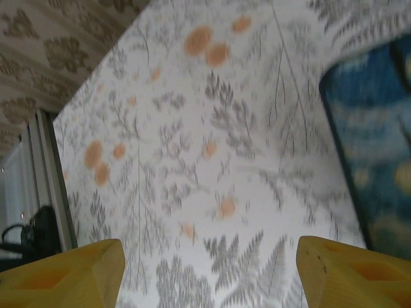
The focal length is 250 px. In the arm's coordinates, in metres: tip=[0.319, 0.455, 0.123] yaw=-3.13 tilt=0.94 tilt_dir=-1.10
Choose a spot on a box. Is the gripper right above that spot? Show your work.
Box: pixel (379, 154)
Where the gripper would land: (287, 248)
Gap right in the image: about 0.061 m
Gap up in the image: about 0.035 m
Image right, in the arm's axes = (cos(yaw), sin(yaw)) = (cos(-3.13), sin(-3.13)) = (-1.000, -0.012)
Image up, in the arm's axes = (-sin(yaw), cos(yaw)) = (0.012, -1.000)
Move = gap right * image right + gap up * image up = 0.061 * (-1.000, -0.012) + 0.035 * (0.012, -1.000) = (-0.061, -0.036) m
Target = tip + move = (0.319, 0.455) + (-0.061, -0.036) = (0.258, 0.419) m
Length of the move = sqrt((-0.061)^2 + (-0.036)^2) = 0.071 m
Lined up (within 0.02 m)? 0.071 >= 0.02, so no
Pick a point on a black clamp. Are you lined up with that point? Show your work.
Black clamp: pixel (39, 224)
Where the gripper would land: (287, 248)
Gap right in the image: about -0.337 m
Gap up in the image: about 0.037 m
Image right, in the arm's axes = (cos(yaw), sin(yaw)) = (cos(-3.13), sin(-3.13)) = (-1.000, -0.012)
Image up, in the arm's axes = (-sin(yaw), cos(yaw)) = (0.012, -1.000)
Move = gap right * image right + gap up * image up = -0.337 * (-1.000, -0.012) + 0.037 * (0.012, -1.000) = (0.337, -0.033) m
Target = tip + move = (0.319, 0.455) + (0.337, -0.033) = (0.656, 0.422) m
Length of the move = sqrt(0.337^2 + (-0.033)^2) = 0.339 m
Lined up (within 0.02 m)? 0.339 >= 0.02, so no
